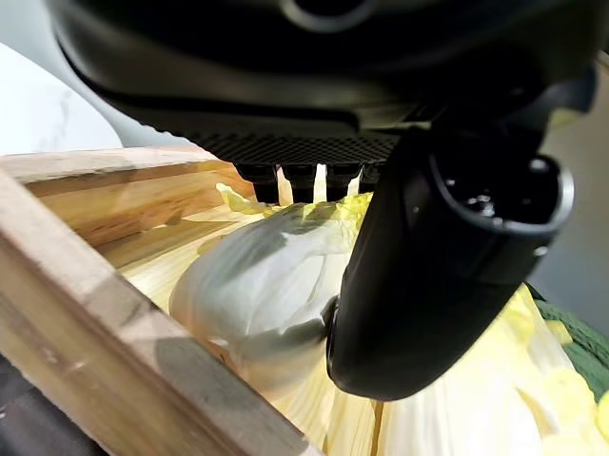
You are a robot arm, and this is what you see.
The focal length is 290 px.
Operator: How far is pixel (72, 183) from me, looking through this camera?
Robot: 0.108m
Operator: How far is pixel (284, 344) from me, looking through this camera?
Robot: 0.087m
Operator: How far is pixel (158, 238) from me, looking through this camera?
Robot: 0.163m
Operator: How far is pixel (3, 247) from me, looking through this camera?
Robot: 0.076m
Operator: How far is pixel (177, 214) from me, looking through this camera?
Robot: 0.181m
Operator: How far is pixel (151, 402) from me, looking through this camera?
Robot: 0.074m
